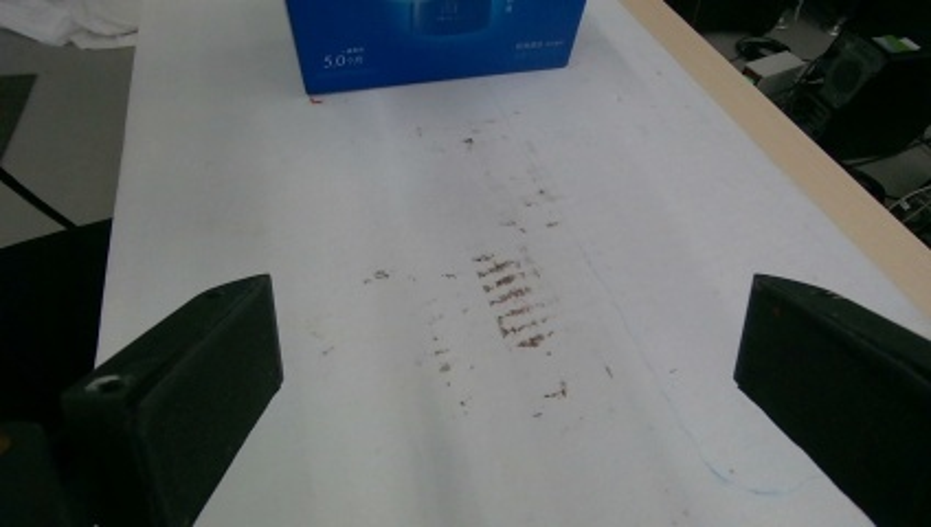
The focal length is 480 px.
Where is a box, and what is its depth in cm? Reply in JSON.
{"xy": [374, 42], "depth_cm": 38.2}
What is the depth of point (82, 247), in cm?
44.2
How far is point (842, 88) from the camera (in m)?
1.292
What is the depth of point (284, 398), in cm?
25.5
